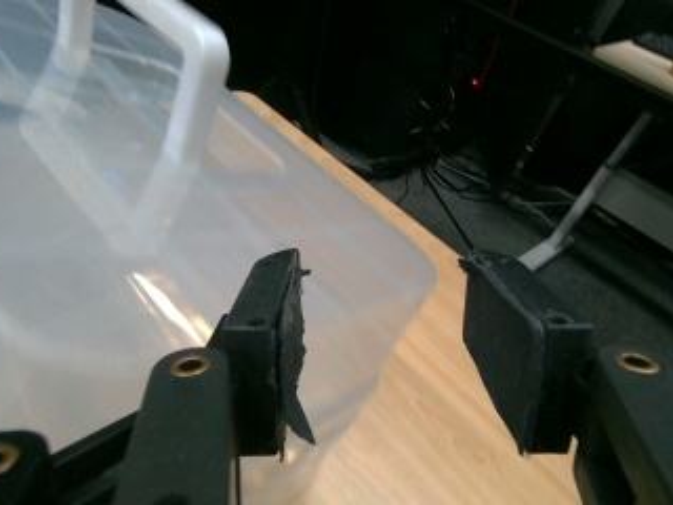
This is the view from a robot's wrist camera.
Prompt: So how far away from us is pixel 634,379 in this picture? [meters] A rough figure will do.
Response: Approximately 0.06 m.

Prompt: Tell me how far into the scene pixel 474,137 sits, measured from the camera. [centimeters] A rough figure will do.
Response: Approximately 205 cm.

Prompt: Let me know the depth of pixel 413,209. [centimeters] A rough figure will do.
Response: Approximately 169 cm.

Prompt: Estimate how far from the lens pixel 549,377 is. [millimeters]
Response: Approximately 72 mm.

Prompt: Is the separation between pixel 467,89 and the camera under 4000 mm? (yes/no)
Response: Yes.

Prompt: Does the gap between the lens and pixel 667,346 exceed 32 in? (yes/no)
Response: Yes.

